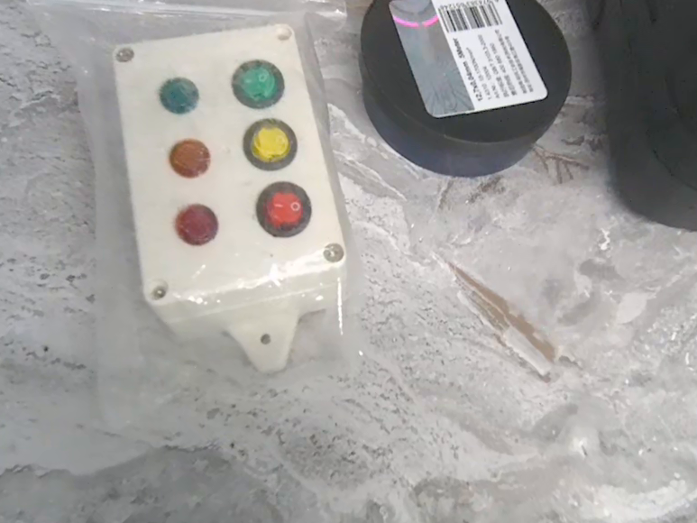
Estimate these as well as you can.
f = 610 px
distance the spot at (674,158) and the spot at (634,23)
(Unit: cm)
Approximately 5.4 centimeters.
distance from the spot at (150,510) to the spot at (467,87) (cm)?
17.2 centimeters
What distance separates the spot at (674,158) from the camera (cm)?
Maybe 19.1 centimeters.
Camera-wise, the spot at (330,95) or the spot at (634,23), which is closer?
It's the spot at (634,23).
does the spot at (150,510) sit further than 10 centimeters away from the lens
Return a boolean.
true
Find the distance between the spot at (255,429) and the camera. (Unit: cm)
The spot at (255,429) sits about 19.0 centimeters away.
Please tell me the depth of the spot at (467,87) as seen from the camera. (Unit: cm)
It's 22.7 centimeters away.
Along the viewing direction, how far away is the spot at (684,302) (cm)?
21.7 centimeters.
